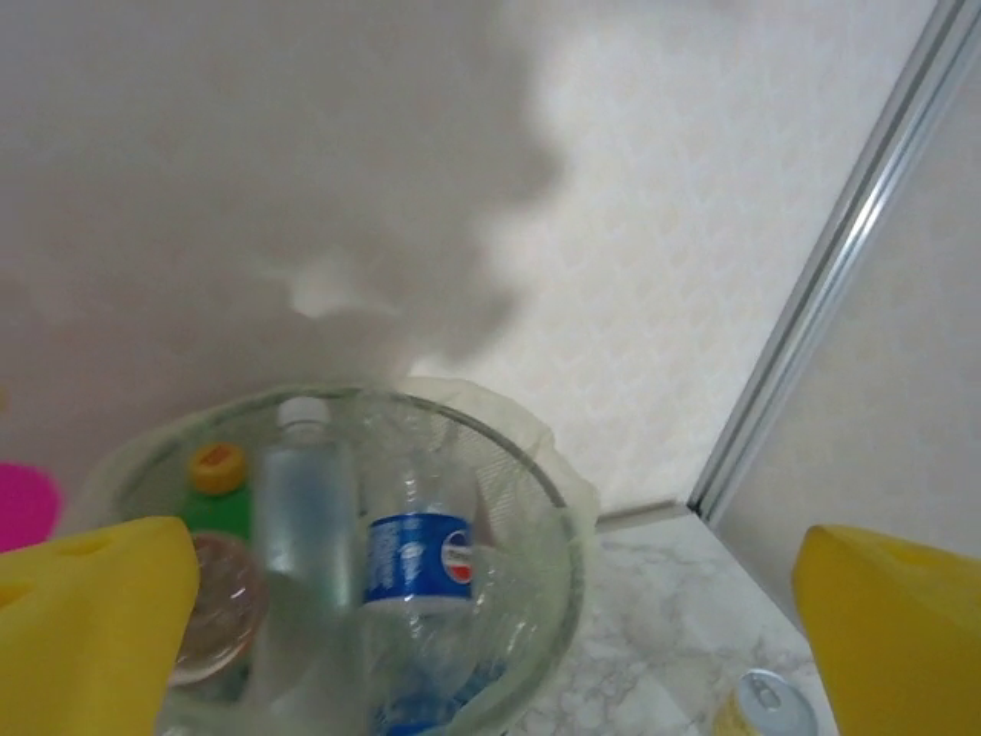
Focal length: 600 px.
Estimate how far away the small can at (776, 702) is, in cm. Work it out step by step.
Real span ≈ 7.7 cm
Edge pixels: (724, 702), (808, 702)
Span in the image = 808 − 724 = 84 px
Depth = focal length × real span ÷ span in the image = 600 × 7.7 ÷ 84 = 55.0 cm
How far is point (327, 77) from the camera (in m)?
0.373
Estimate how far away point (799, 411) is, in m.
0.756
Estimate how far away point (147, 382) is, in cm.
44.0
